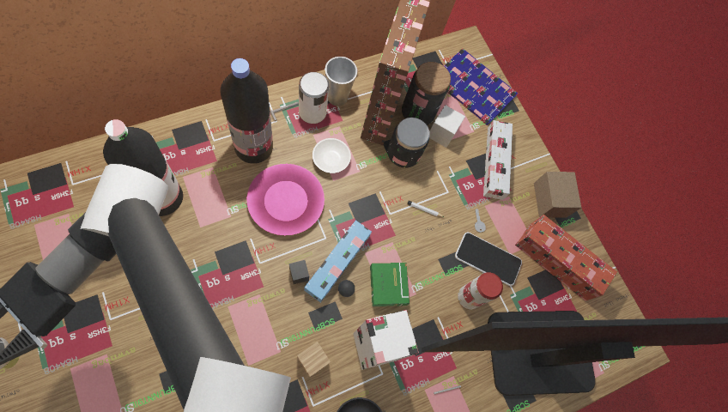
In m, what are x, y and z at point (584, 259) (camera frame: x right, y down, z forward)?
(0.475, 0.116, 1.109)

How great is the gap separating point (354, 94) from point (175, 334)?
2.814 feet

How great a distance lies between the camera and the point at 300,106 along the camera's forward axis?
1.180m

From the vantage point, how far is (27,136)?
1.237 meters

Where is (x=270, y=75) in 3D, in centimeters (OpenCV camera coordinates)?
(-25.6, -36.0, 141.7)

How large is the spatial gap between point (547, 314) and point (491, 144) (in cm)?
40.6

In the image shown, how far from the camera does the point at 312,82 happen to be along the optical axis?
111.9 centimetres

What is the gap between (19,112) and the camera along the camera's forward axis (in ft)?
3.779

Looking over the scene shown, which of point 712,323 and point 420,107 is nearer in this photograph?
point 712,323

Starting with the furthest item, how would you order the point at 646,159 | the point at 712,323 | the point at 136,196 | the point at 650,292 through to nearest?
the point at 646,159, the point at 650,292, the point at 136,196, the point at 712,323

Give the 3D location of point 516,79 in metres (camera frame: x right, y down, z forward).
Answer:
(0.711, -0.591, 2.401)

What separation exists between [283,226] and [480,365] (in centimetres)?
51.0

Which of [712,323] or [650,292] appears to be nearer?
[712,323]

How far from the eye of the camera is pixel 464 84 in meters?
1.301

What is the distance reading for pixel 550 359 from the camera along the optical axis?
99.9cm

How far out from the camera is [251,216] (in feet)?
3.637

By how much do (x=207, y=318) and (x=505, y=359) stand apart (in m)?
0.730

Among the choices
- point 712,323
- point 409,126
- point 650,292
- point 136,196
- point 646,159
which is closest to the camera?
point 712,323

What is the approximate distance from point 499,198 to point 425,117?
0.848 ft

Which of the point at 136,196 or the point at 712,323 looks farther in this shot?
the point at 136,196

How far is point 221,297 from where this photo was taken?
1059mm

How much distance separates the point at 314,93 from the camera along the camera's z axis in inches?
43.73

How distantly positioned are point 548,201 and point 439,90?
0.352 metres
